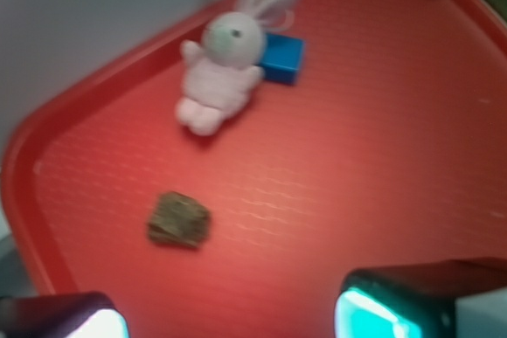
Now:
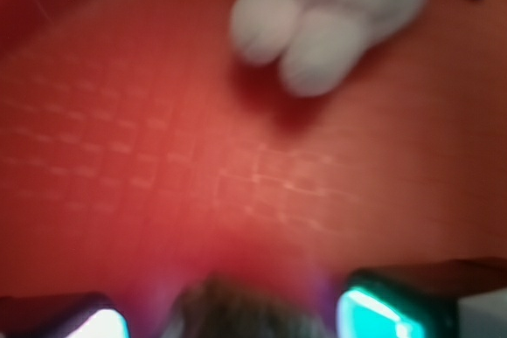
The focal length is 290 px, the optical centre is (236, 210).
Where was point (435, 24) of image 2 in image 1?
[266, 103]
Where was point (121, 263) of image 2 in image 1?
[131, 203]
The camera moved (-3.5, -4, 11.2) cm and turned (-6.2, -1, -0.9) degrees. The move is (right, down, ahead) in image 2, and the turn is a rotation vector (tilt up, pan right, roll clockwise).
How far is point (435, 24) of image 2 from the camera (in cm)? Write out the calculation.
In image 1: (266, 103)
Lens distortion: too large to triangulate
Depth: about 8.0 cm
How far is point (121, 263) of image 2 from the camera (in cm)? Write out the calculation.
In image 1: (131, 203)
Lens distortion: small
Corrected for the turn = (131, 203) rotated by (6.2, 1, 0.9) degrees = (136, 170)
Disparity in y = 170 - 263 = -93 px
Pixels from centre = 170 - 210 = -40 px
Depth = (focal length * move down - pixels from centre * move ahead) / disparity = (290 * (-4) - (-40) * 11.2) / (-93) = (-1160 - (-448)) / (-93) = -712 / (-93) = 7.7 cm
